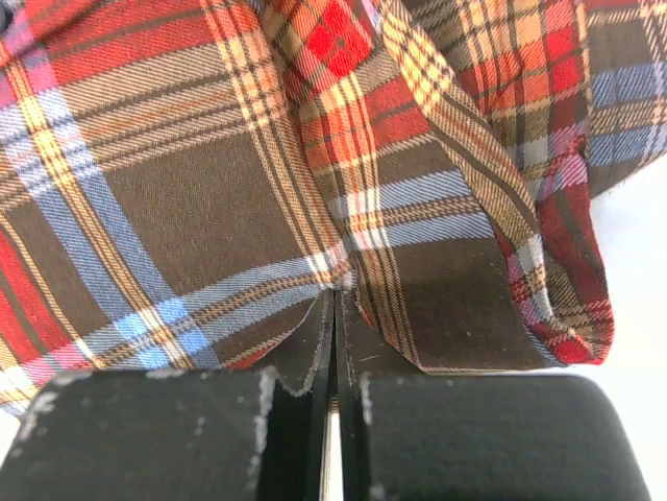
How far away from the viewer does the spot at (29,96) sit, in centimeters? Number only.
13.7

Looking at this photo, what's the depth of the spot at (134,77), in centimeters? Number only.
13.3

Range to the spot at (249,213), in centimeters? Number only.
13.7

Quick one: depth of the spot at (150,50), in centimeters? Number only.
13.1

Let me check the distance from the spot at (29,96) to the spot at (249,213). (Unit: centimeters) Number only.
8.4

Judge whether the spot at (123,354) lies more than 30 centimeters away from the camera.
no

